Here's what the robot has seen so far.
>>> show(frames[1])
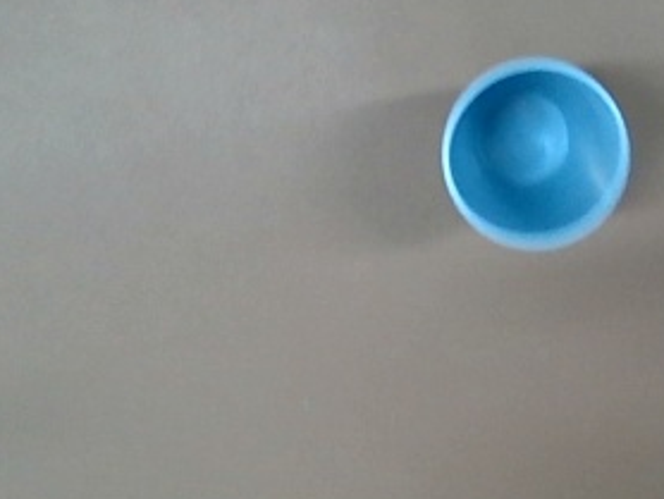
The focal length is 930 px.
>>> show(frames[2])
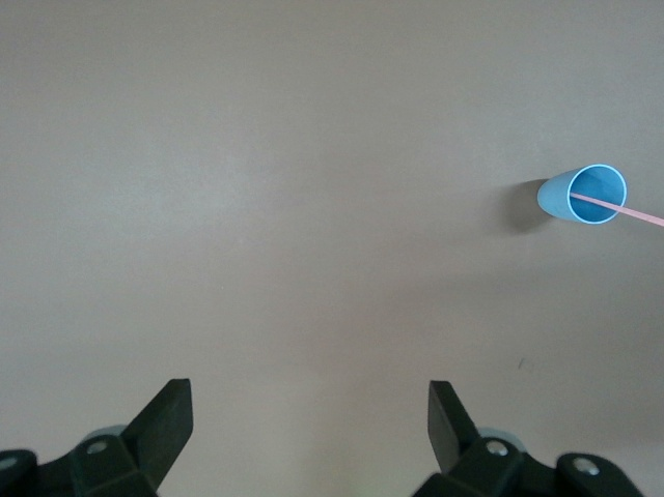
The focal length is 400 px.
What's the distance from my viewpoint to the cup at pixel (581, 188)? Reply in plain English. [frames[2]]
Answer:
Looks like 22.8 inches.
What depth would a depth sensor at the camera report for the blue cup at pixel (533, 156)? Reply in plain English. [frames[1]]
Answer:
Roughly 18.7 inches from the viewpoint.
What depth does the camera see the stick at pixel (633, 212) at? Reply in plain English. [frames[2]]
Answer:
About 18.7 inches from the camera.
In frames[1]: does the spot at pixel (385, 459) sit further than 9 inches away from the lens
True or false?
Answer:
true
